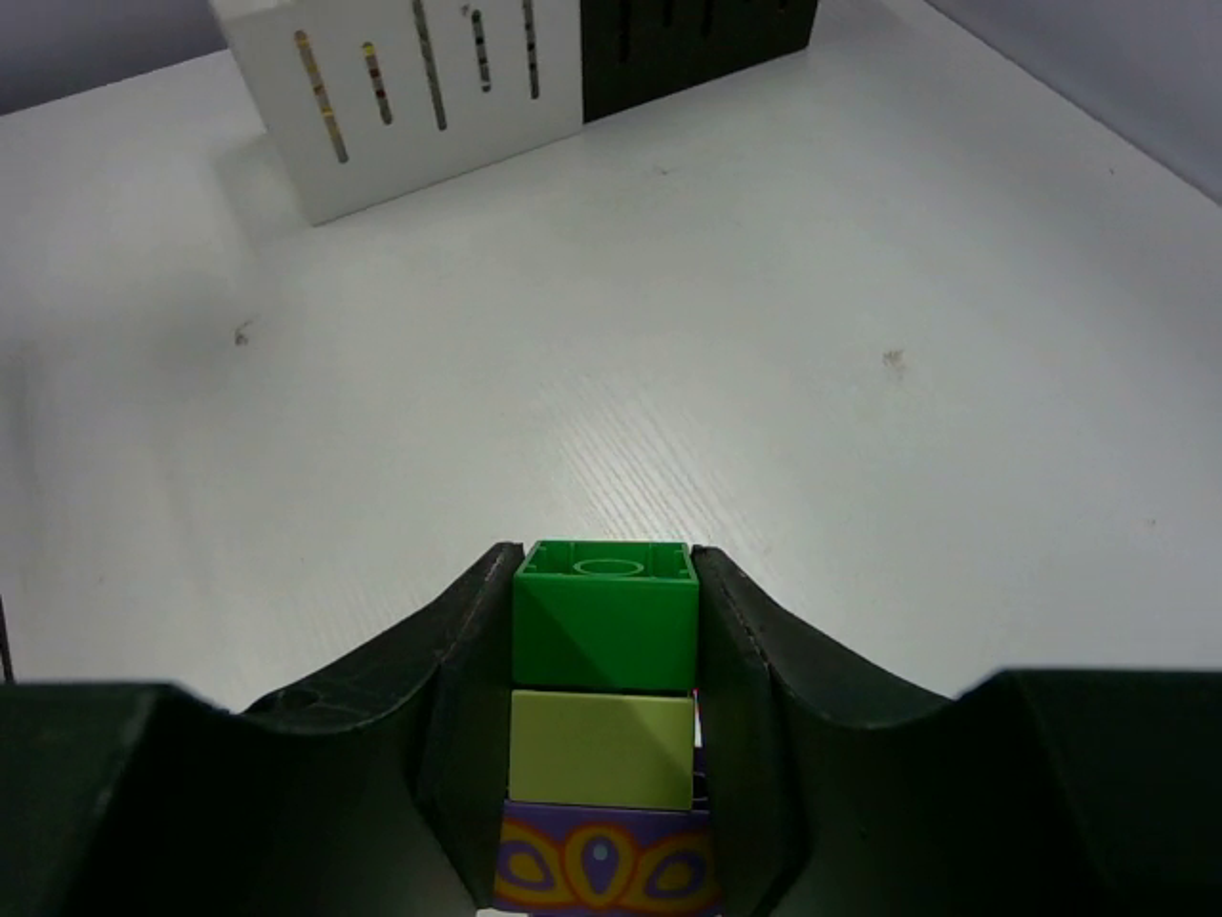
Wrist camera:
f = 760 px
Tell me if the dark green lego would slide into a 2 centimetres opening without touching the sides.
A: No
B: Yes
A
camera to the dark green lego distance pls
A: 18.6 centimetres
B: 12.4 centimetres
B
